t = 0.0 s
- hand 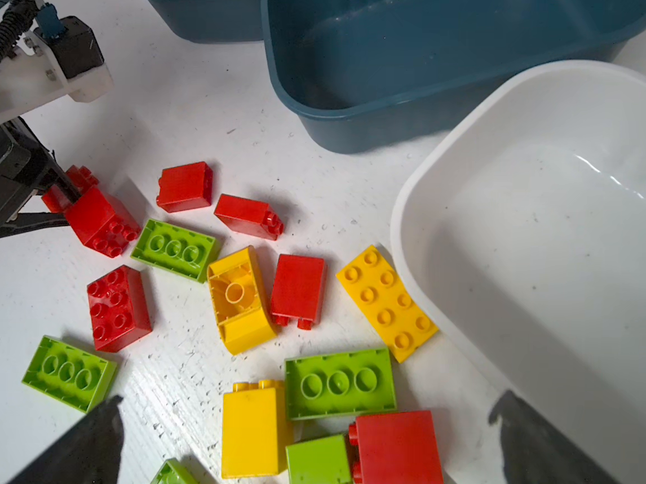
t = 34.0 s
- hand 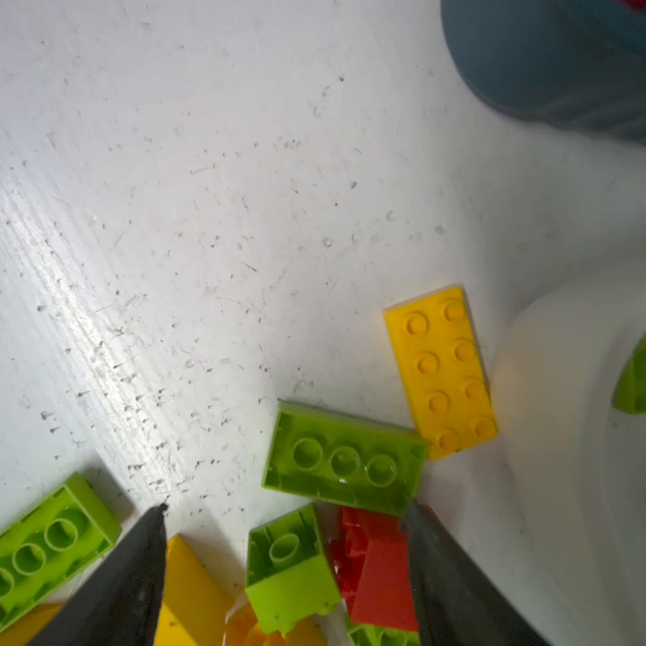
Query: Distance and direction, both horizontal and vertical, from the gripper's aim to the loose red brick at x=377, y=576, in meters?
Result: About 0.035 m to the right and 0.056 m down.
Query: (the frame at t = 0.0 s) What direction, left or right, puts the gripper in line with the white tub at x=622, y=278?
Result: For the white tub at x=622, y=278, it's right.
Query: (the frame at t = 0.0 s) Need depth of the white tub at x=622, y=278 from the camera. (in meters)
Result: Close to 0.217 m.
